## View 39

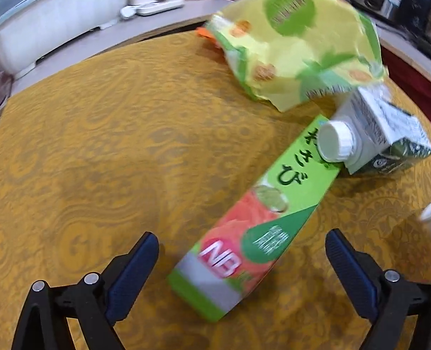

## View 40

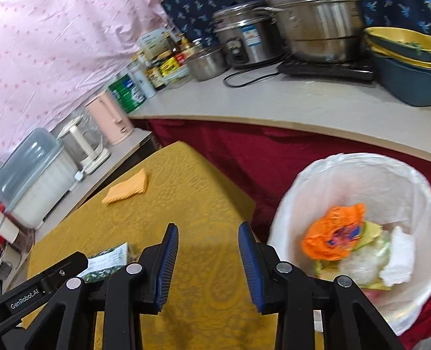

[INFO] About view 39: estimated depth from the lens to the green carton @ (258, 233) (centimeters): 11.5
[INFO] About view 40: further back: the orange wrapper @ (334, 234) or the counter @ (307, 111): counter
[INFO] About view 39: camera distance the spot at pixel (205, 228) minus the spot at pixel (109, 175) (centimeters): -2.2
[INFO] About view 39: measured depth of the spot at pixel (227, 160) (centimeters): 17.3
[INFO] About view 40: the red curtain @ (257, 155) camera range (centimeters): 67.5
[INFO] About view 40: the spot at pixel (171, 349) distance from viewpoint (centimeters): 18.6
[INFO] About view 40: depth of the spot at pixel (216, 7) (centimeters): 80.2
